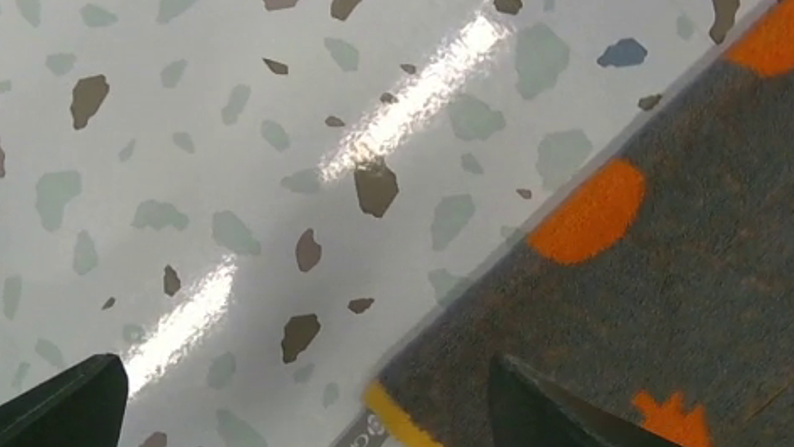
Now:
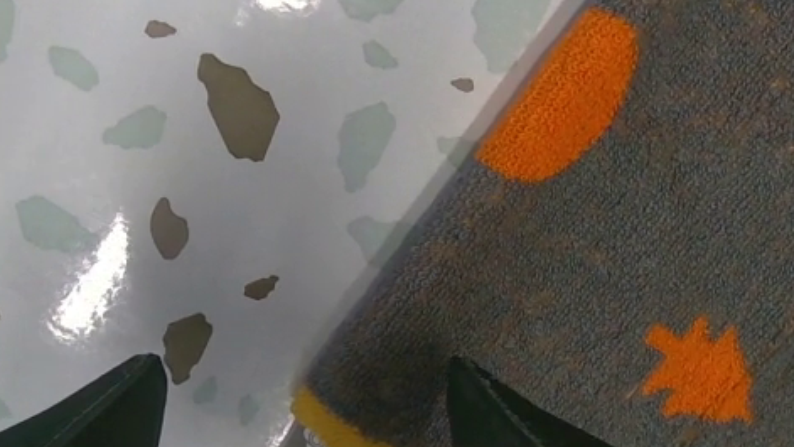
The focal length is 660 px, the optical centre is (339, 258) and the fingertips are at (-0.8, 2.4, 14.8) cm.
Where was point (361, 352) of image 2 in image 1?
[423, 360]
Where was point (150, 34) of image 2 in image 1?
[328, 124]
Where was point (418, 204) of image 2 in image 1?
[480, 268]
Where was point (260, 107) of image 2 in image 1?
[387, 182]
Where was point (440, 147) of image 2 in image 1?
[502, 232]
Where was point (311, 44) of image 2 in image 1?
[428, 149]
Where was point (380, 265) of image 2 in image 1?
[446, 305]
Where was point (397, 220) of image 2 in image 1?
[463, 276]
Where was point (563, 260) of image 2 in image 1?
[577, 327]
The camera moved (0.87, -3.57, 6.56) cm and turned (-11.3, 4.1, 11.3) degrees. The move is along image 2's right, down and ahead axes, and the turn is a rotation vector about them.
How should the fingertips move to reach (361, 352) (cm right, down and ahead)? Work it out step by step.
Match in image 1: (423, 360)
Lens distortion: small
Corrected for the turn = (423, 360) rotated by (11.3, -4.1, -11.3) degrees = (380, 216)
Parallax in y = 216 − 352 = -136 px
Pixels from centre = 216 − 258 = -42 px
Depth = (focal length × move down − pixels from centre × move ahead) / parallax = (660 × (-3.57) − (-42) × 6.56) / (-136) = (-2356.2 − (-275.52)) / (-136) = -2080.68 / (-136) = 15.3 cm
Right of the camera = (x − centre x) × depth / focal length = (361 − 339) × 15.3 / 660 = 0.5 cm
Down from the camera = (y − centre y) × depth / focal length = (352 − 258) × 15.3 / 660 = 2.2 cm
From the fingertips = (right, down, depth) − fingertips = (0.5, 2.2, 15.3) − (-0.8, 2.4, 14.8) = (1.3, -0.2, 0.5) cm
Between the fingers? maybe
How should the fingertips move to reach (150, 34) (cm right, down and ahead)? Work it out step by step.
Match in image 1: (328, 124)
Lens distortion: small
Corrected for the turn = (328, 124) rotated by (11.3, -4.1, -11.3) degrees = (237, -9)
Parallax in x = 237 − 150 = 87 px
Pixels from centre = 237 − 339 = -102 px
Depth = (focal length × move right − pixels from centre × move ahead) / parallax = (660 × 0.87 − (-102) × 6.56) / 87 = (574.2 − (-669.12)) / 87 = 1243.32 / 87 = 14.3 cm
Right of the camera = (x − centre x) × depth / focal length = (150 − 339) × 14.3 / 660 = -4.1 cm
Down from the camera = (y − centre y) × depth / focal length = (34 − 258) × 14.3 / 660 = -4.9 cm
From the fingertips = (right, down, depth) − fingertips = (-4.1, -4.9, 14.3) − (-0.8, 2.4, 14.8) = (-3.3, -7.3, -0.5) cm
Between the fingers? no
